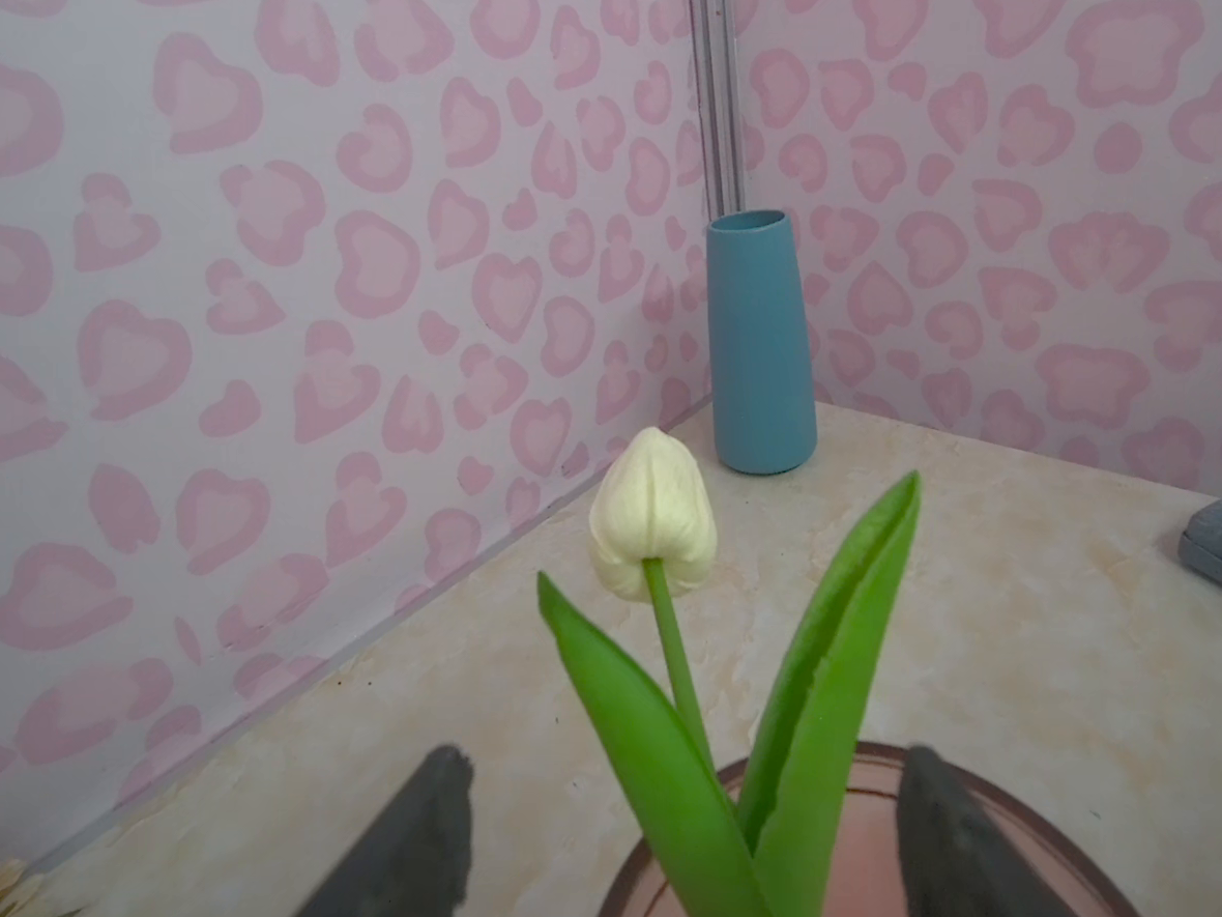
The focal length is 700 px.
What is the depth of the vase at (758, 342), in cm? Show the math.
Real size ≈ 8.6 cm
Edge pixels: (711, 346), (808, 339)
Apparent size = √((808 - 711)² + (346 - 339)²) = 97 px
Distance = focal length × real size / apparent size = 700 × 8.6 / 97 = 62.1 cm
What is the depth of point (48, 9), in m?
0.366
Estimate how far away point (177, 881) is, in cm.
37.7
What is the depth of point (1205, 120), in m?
0.523
